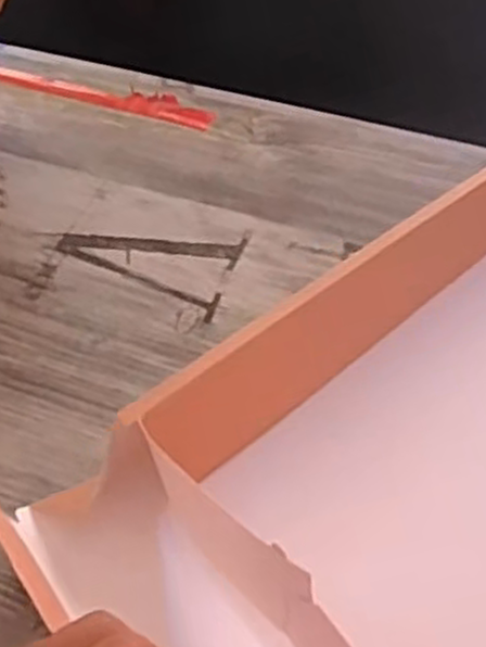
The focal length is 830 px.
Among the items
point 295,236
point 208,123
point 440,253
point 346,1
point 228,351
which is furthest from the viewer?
point 346,1

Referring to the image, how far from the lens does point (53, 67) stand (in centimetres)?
79.1

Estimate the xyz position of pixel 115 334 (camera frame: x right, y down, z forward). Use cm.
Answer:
(-8.8, 0.7, 57.8)

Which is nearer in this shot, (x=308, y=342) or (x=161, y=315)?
(x=308, y=342)

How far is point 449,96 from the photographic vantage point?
3.621 ft

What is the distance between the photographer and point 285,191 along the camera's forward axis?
0.669 metres

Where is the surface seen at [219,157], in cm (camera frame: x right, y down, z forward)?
(-2.0, -14.1, 69.9)

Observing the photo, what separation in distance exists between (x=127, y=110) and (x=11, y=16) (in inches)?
28.12

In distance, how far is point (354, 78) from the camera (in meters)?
1.198

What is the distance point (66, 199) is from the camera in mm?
666

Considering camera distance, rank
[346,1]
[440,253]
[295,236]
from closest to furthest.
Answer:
[440,253]
[295,236]
[346,1]

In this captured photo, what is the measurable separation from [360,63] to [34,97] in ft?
1.935

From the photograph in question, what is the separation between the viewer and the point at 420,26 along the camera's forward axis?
1.092m

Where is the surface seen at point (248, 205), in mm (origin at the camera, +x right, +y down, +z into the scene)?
(5, -94, 659)

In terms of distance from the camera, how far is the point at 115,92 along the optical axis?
76.0 centimetres

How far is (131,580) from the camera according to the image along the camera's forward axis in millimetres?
458

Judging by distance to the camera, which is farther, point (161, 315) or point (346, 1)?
point (346, 1)

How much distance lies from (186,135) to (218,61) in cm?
63.6

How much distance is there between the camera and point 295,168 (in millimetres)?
688

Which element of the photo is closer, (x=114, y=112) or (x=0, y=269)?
(x=0, y=269)

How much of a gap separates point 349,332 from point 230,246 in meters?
0.132

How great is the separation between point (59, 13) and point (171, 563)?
1142mm

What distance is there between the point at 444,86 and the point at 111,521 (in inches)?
33.14
